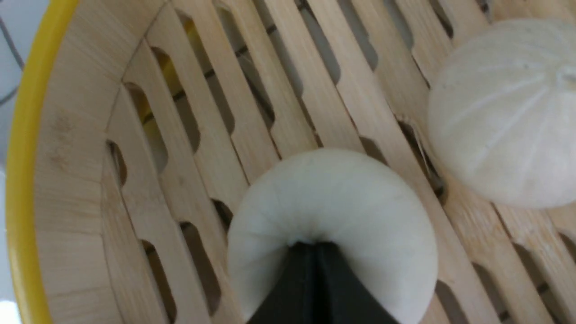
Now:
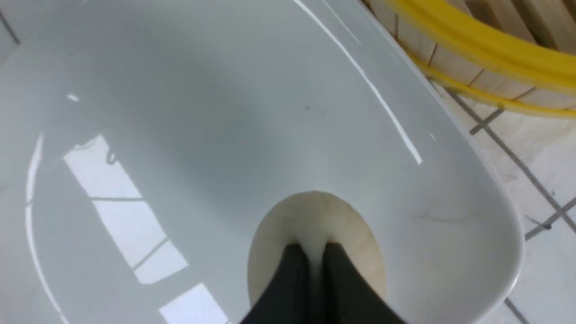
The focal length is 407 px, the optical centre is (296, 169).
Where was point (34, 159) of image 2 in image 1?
out of view
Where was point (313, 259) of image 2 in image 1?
on the gripper
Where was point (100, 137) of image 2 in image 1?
out of view
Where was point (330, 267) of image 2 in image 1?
on the gripper
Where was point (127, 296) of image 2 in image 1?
out of view
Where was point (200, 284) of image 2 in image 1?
out of view
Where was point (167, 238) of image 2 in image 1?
out of view
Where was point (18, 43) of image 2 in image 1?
out of view
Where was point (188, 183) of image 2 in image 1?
out of view
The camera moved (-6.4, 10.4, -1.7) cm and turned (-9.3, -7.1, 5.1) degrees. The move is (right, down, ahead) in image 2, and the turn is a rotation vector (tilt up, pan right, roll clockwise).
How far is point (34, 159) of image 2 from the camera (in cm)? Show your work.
In image 1: out of view, so can't triangulate
Depth by eye ≈ 24.2 cm
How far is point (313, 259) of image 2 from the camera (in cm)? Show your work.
In image 1: it moves with the camera, so can't triangulate
Depth by eye ≈ 10.7 cm
